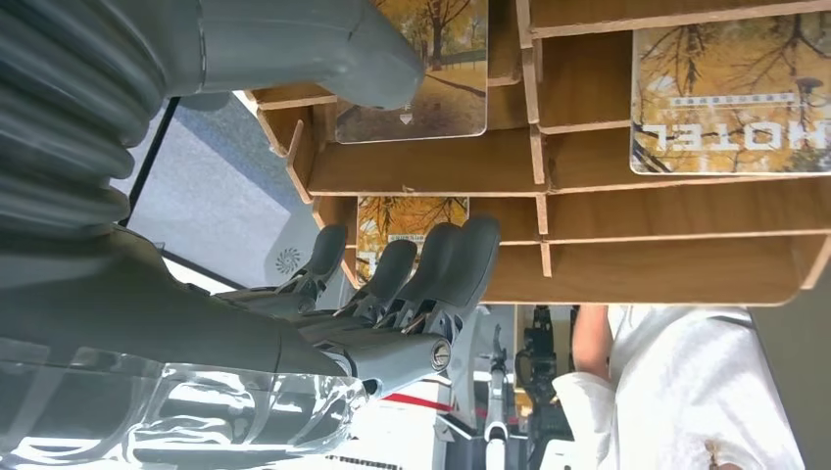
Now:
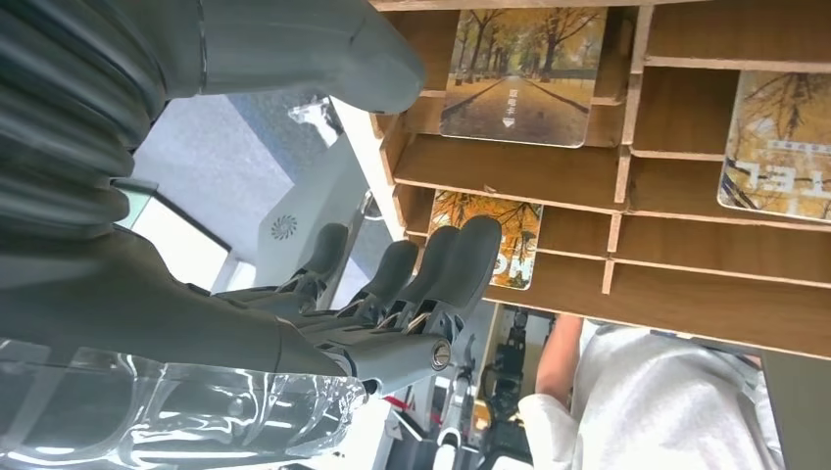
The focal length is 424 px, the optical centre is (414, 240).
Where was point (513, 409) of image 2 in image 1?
[552, 391]
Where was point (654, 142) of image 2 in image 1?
[560, 117]
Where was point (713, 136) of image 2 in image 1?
[619, 102]
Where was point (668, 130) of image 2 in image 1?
[574, 107]
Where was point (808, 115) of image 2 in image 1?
[704, 66]
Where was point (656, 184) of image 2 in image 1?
[581, 162]
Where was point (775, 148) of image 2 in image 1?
[678, 106]
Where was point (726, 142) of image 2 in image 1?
[630, 106]
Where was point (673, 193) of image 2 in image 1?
[600, 167]
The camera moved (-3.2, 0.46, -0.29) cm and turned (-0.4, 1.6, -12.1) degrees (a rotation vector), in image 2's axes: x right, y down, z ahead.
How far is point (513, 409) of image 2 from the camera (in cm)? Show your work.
In image 1: (552, 391)
Lens distortion: small
With the camera's turn undone = (552, 391) rotated by (0.4, -1.6, 12.1) degrees = (505, 411)
Parallax in x = 505 - 513 = -8 px, too small to triangulate
Depth by eye: about 196.8 cm
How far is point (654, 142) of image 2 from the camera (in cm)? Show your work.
In image 1: (560, 117)
Lens distortion: small
With the camera's turn undone = (560, 117) rotated by (0.4, -1.6, 12.1) degrees = (570, 147)
Parallax in x = 570 - 654 = -84 px
Pixels from centre = 570 - 414 = 156 px
Depth = (focal length * move right - pixels from centre * move ahead) / parallax = (424 * (-3.2) - 156 * (-0.29)) / (-84) = (-1356.8 - (-45.24)) / (-84) = -1311.56 / (-84) = 15.6 cm
